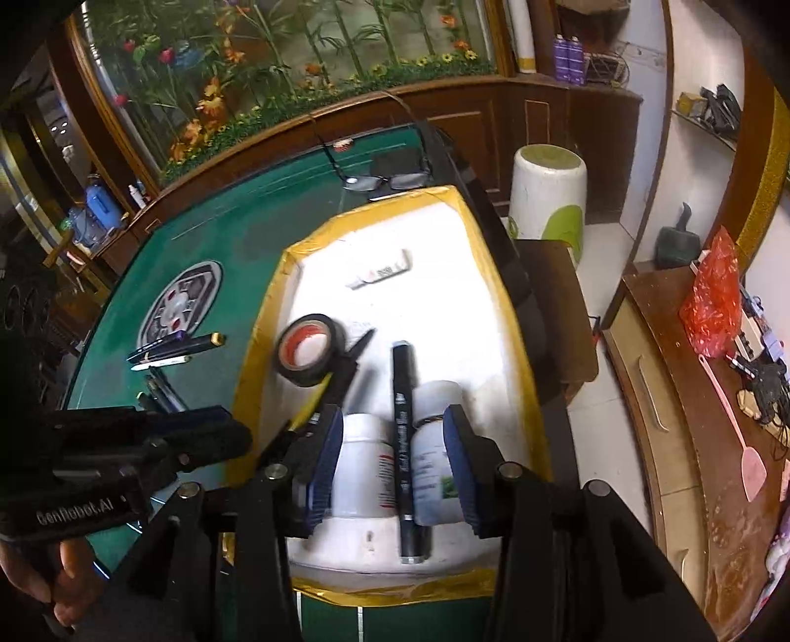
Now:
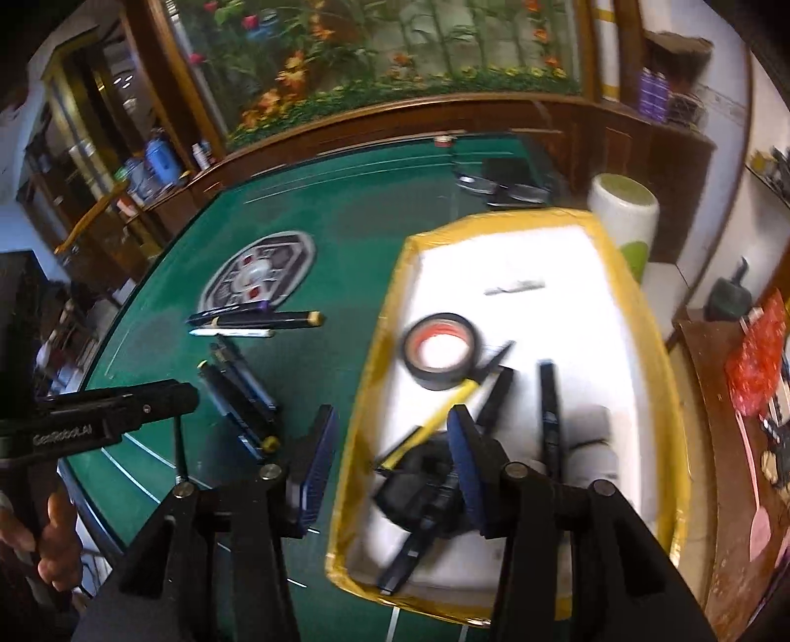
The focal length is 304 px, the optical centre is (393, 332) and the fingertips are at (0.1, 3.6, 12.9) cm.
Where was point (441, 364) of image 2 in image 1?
[306, 362]
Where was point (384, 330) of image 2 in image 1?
[254, 340]
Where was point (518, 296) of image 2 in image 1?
[385, 284]
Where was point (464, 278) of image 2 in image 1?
[336, 276]
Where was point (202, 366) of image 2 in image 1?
[140, 396]
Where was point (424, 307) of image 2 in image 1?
[301, 312]
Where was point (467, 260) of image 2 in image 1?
[338, 259]
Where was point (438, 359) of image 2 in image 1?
[306, 358]
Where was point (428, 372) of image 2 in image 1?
[295, 371]
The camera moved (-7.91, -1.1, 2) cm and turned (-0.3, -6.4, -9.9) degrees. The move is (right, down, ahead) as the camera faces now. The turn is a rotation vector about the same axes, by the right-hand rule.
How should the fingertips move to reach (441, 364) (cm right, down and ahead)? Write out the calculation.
Match in image 1: (306, 362)
Lens distortion: small
Corrected for the turn = (306, 362) rotated by (0.3, 6.4, 9.9) degrees = (338, 348)
Disparity in x = 338 - 441 = -103 px
Pixels from centre = 338 - 393 = -55 px
Depth = (focal length · move right - pixels from centre · move ahead) / disparity = (304 · (-7.91) - (-55) · 2) / (-103) = (-2404.64 - (-110)) / (-103) = -2294.64 / (-103) = 22.3 cm
Right of the camera = (x - centre x) · depth / focal length = (441 - 393) · 22.3 / 304 = 3.5 cm
Down from the camera = (y - centre y) · depth / focal length = (364 - 332) · 22.3 / 304 = 2.3 cm
From the fingertips = (right, down, depth) - fingertips = (3.5, 2.3, 22.3) - (0.1, 3.6, 12.9) = (3.4, -1.3, 9.4) cm
If I closed now, would that point be between the fingertips? no
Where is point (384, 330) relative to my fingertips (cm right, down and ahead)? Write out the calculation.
Match in image 1: (254, 340)
Lens distortion: too large to triangulate
Depth by eye ≈ 22.7 cm
Right of the camera = (x - centre x) · depth / focal length = (384 - 393) · 22.7 / 304 = -0.7 cm
Down from the camera = (y - centre y) · depth / focal length = (330 - 332) · 22.7 / 304 = -0.1 cm
From the fingertips = (right, down, depth) - fingertips = (-0.7, -0.1, 22.7) - (0.1, 3.6, 12.9) = (-0.8, -3.7, 9.8) cm
If I closed now, would that point be between the fingertips? no
